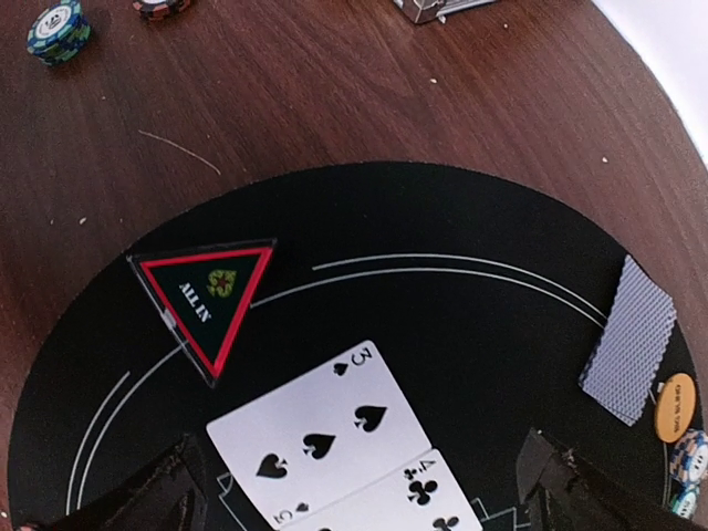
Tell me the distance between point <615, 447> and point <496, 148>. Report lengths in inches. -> Roughly 7.6 in.
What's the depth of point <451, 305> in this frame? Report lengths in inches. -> Roughly 6.7 in.
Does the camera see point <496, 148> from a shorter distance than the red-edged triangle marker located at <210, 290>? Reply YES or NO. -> NO.
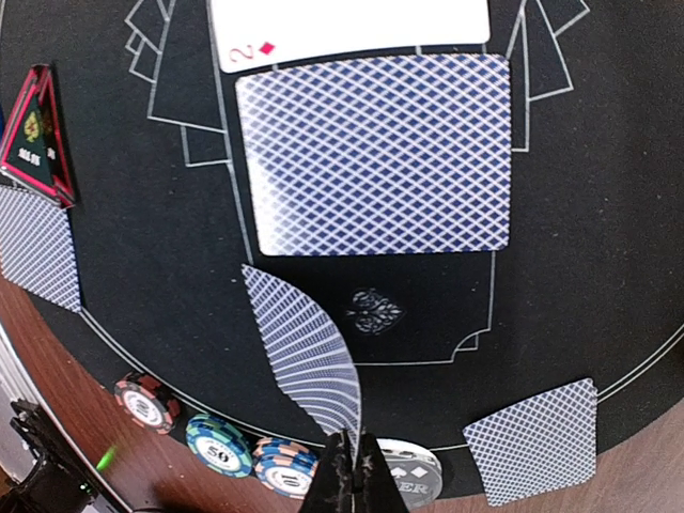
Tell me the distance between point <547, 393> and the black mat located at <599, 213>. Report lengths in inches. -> Roughly 3.2 in.
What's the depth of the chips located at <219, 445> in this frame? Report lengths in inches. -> Roughly 6.4 in.
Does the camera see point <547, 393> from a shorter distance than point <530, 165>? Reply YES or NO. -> NO.
